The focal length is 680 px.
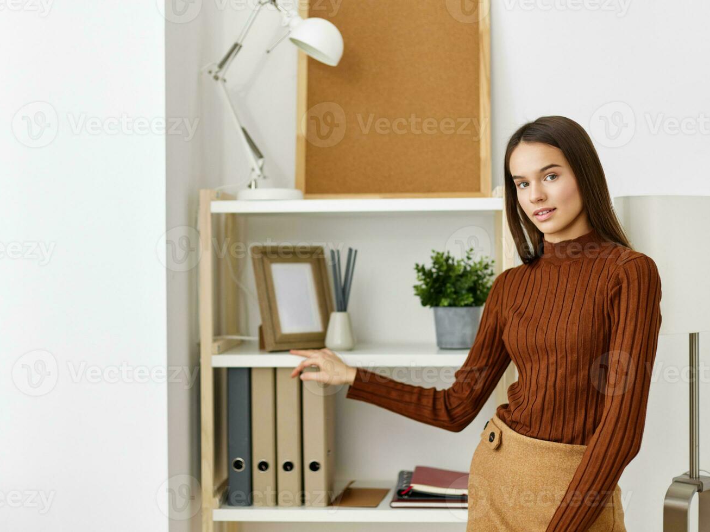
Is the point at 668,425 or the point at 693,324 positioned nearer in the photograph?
the point at 693,324

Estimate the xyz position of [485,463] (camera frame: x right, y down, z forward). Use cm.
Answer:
(24, 36, 123)

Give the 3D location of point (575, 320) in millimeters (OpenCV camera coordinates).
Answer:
(367, 90, 1129)

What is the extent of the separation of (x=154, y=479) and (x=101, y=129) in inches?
30.1

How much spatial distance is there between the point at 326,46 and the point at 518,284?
2.39 feet

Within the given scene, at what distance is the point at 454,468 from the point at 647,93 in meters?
1.12

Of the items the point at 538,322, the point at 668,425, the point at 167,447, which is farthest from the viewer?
the point at 668,425

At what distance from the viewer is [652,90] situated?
1785 millimetres

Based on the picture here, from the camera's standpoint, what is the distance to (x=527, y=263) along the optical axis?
1.31m

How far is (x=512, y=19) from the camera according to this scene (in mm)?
1811

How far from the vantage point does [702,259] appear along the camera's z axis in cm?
138

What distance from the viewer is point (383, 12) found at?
5.85 ft

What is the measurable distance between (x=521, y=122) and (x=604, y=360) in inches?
34.6

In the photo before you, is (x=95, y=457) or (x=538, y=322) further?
(x=95, y=457)

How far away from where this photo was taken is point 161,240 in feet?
4.80

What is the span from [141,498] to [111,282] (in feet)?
1.54

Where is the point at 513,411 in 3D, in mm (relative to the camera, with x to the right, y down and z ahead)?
(286, 264, 1228)

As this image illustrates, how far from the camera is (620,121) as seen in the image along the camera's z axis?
1789mm

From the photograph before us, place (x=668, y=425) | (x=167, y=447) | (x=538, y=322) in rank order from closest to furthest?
1. (x=538, y=322)
2. (x=167, y=447)
3. (x=668, y=425)

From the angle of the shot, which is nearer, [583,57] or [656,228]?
[656,228]

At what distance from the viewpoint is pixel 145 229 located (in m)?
1.47

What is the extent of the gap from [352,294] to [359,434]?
1.24ft

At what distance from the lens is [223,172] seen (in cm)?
186
